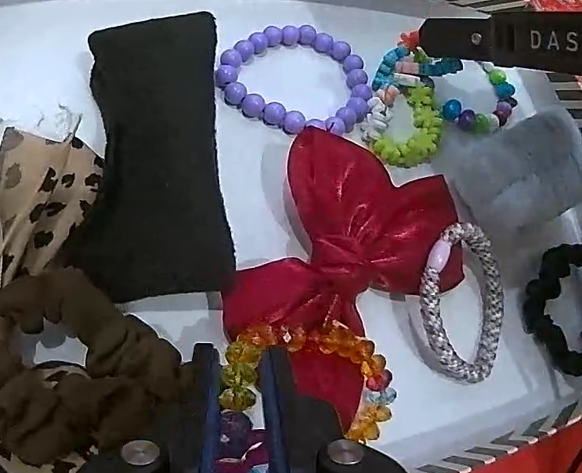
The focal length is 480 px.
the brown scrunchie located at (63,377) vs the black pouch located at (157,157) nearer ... The brown scrunchie.
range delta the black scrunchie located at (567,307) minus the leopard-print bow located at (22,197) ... 0.09m.
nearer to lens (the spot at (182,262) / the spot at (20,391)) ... The spot at (20,391).
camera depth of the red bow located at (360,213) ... 0.17m.
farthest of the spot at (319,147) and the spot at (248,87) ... The spot at (248,87).
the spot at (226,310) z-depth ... 0.16m.
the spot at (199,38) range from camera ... 0.17m.
